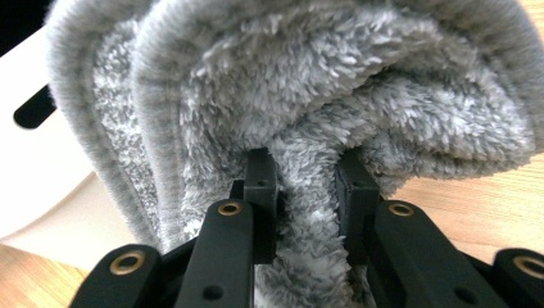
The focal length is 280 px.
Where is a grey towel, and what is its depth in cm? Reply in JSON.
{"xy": [334, 116], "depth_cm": 8.7}
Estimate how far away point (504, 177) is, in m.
0.18
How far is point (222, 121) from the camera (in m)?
0.09
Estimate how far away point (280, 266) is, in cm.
8.4
